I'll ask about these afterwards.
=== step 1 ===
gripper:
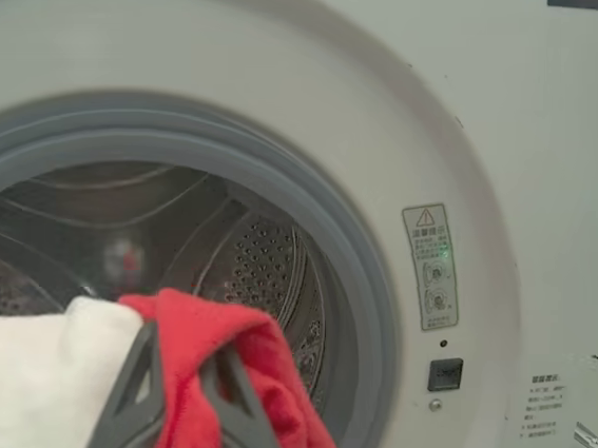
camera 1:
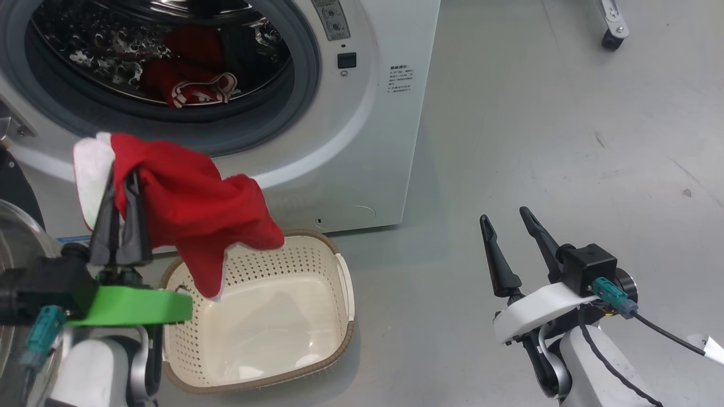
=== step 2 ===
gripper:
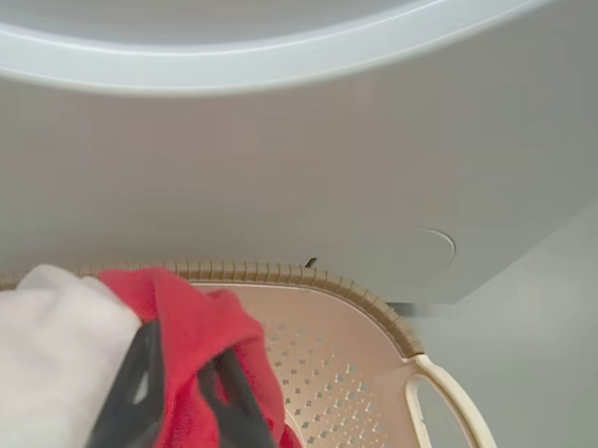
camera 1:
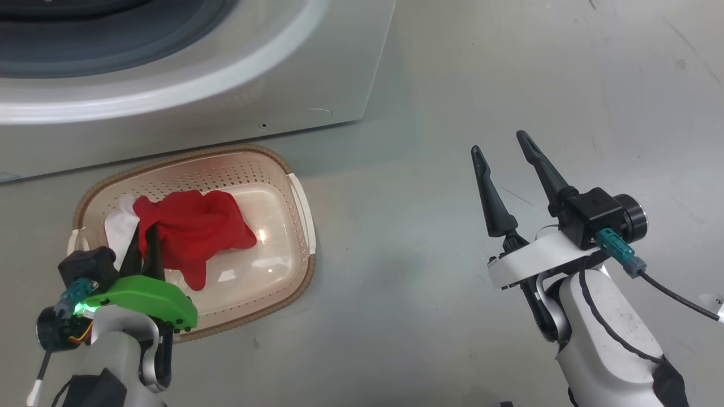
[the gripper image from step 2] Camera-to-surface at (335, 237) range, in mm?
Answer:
345
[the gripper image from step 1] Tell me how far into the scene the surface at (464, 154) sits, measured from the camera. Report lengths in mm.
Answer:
291
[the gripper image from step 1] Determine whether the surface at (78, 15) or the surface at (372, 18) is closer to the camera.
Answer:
surface at (78, 15)
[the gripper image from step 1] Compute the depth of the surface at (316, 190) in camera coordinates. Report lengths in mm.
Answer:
278
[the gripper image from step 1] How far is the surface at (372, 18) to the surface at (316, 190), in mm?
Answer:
85
